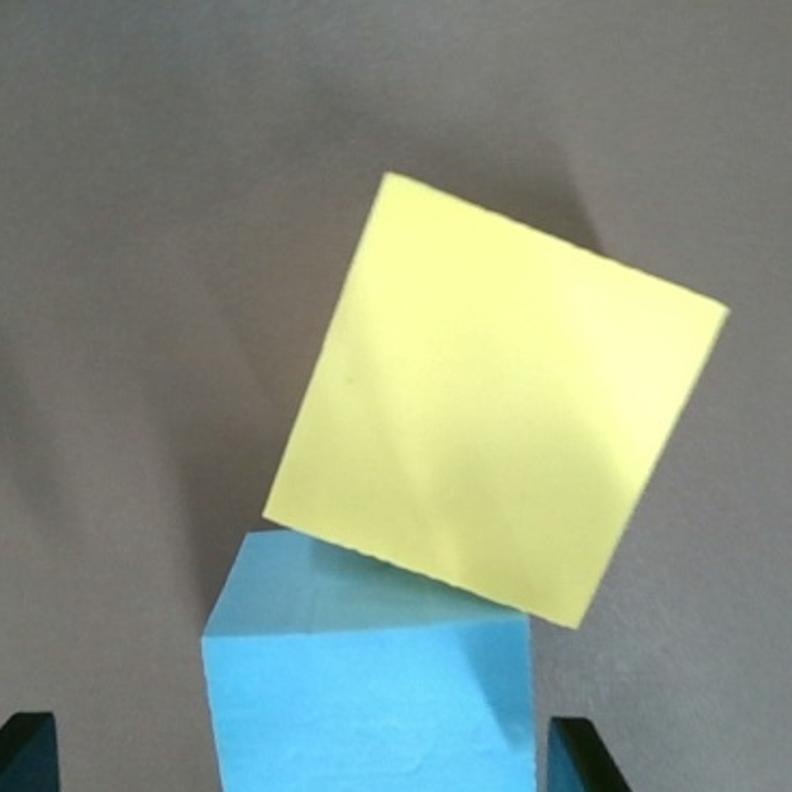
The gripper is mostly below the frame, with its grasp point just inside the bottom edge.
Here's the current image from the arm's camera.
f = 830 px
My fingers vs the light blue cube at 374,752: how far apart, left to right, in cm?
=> 1.4cm right
